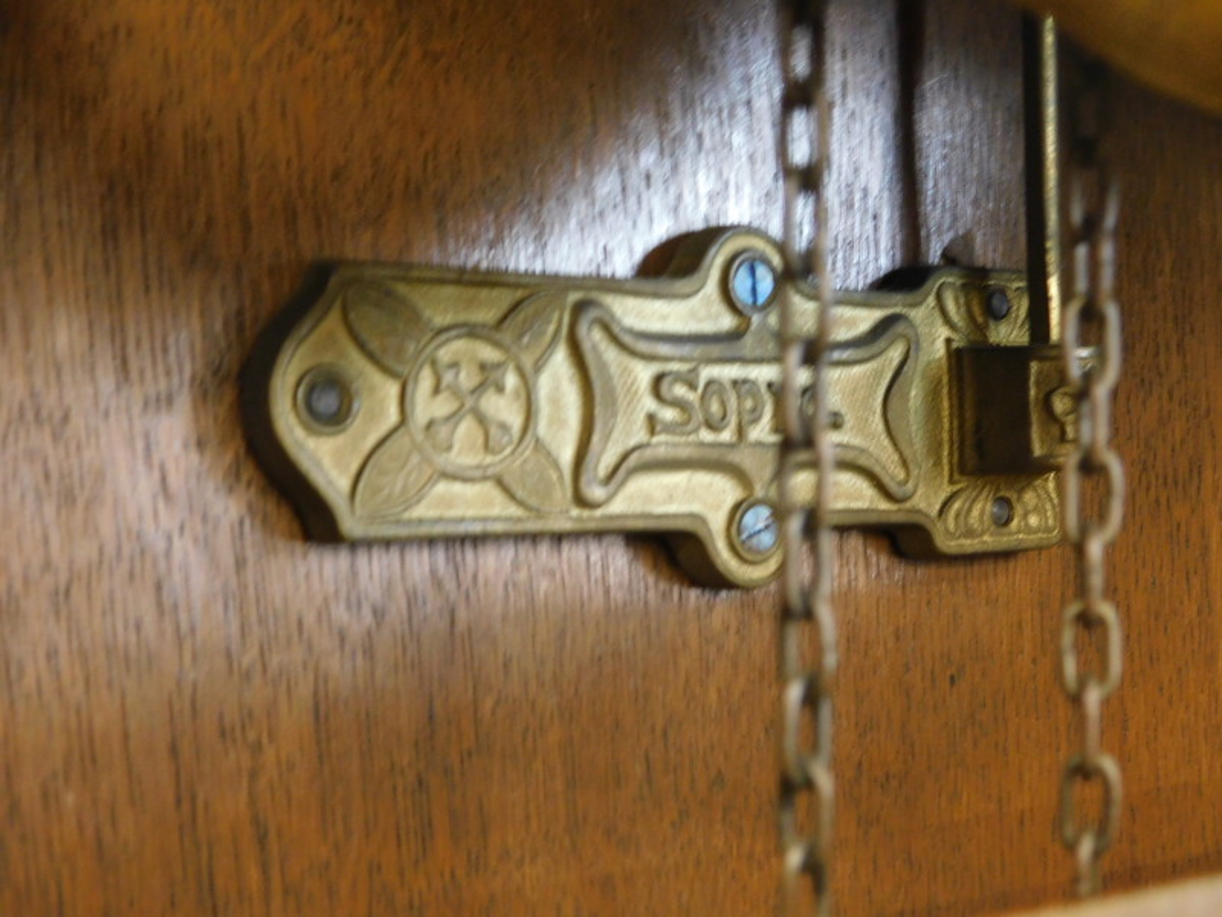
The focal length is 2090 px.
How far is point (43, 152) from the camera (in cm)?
20.2
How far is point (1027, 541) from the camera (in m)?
0.257
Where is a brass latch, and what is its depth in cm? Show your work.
Pixel: (653, 407)
Endpoints: (243, 401), (1068, 419)
Size in pixels = √((1068 − 243)² + (419 − 401)²) = 825 px
Physical size ≈ 9.0 cm
Depth = focal length × physical size ÷ size in pixels = 2090 × 9.0 ÷ 825 = 22.8 cm
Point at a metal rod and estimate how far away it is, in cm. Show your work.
Pixel: (1042, 178)
Endpoints: (1039, 16), (1045, 343)
Size in pixels = √((1045 − 1039)² + (343 − 16)²) = 327 px
Physical size ≈ 3.9 cm
Depth = focal length × physical size ÷ size in pixels = 2090 × 3.9 ÷ 327 = 24.9 cm
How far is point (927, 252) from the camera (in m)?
0.253
